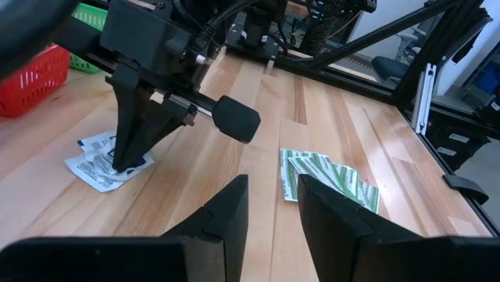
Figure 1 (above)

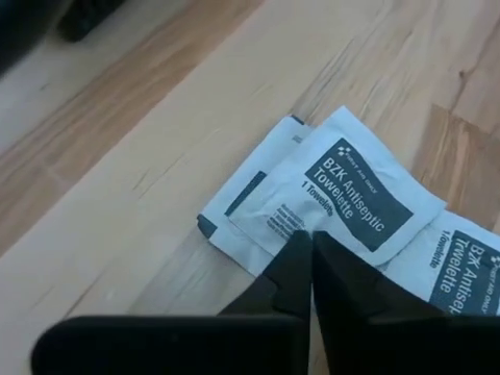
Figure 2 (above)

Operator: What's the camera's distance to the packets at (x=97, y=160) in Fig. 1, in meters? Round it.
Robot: 0.23 m.
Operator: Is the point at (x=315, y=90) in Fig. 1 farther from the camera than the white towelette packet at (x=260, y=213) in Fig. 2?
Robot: Yes.
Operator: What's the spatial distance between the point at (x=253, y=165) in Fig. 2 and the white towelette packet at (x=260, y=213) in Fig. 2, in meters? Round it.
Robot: 0.02 m.
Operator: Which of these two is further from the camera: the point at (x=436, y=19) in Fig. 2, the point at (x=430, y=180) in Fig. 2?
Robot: The point at (x=436, y=19) in Fig. 2.
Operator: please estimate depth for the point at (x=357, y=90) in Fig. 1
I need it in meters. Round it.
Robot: 0.57 m.
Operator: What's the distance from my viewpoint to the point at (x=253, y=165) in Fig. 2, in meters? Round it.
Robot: 0.12 m.
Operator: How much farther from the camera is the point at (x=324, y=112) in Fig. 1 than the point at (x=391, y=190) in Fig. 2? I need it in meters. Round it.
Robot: 0.33 m.
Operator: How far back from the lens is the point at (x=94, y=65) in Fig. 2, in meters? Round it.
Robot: 0.14 m.
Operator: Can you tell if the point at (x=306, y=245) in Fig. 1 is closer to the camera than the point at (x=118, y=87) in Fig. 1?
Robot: No.
